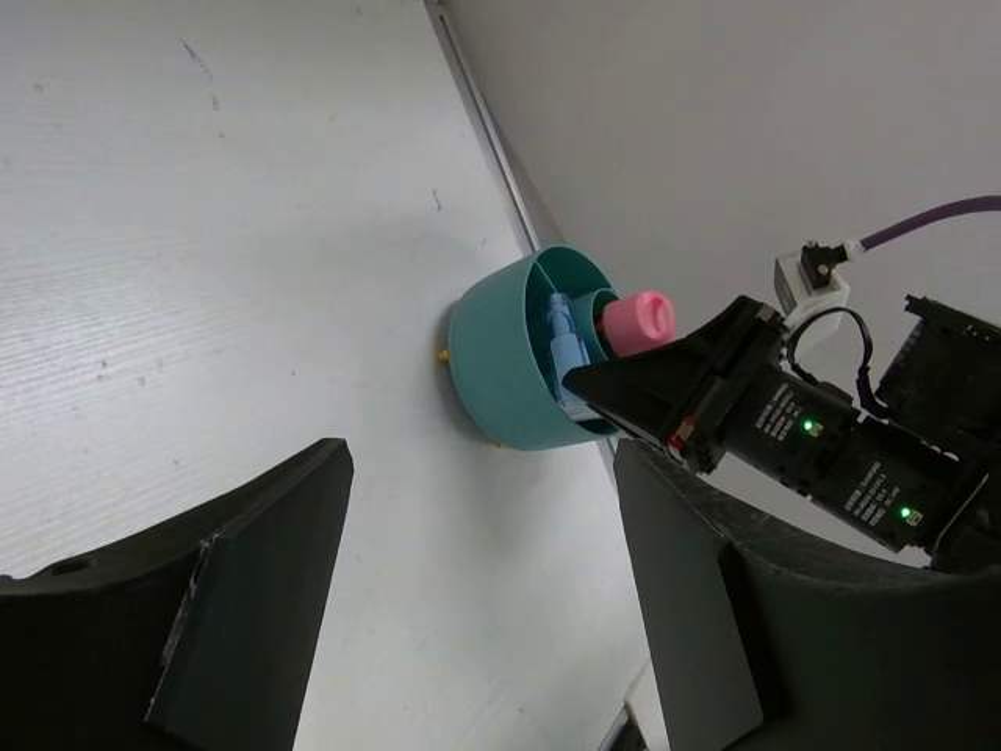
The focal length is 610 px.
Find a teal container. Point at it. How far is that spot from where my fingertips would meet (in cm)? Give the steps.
Where the fingertips would meet: pixel (480, 451), depth ≈ 14.9 cm
Teal container: pixel (498, 329), depth ≈ 41.8 cm
Ahead = object depth - fingertip depth = 41.8 - 14.9 = 26.9 cm
Right of the fingertips ≈ 0.1 cm
Down from the fingertips ≈ -5.4 cm
Total distance = √(ahead² + right² + down²) = √(26.9² + 0.1² + (-5.4)²) = 27.4 cm
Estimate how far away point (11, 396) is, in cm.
26.6
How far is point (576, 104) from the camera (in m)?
0.61
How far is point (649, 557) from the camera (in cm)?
11.5
